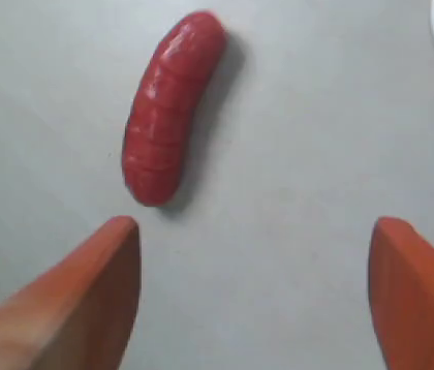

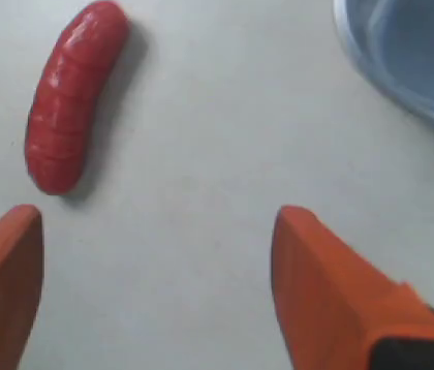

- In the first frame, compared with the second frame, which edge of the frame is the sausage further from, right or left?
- Left.
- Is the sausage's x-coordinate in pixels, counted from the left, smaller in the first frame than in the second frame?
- No.
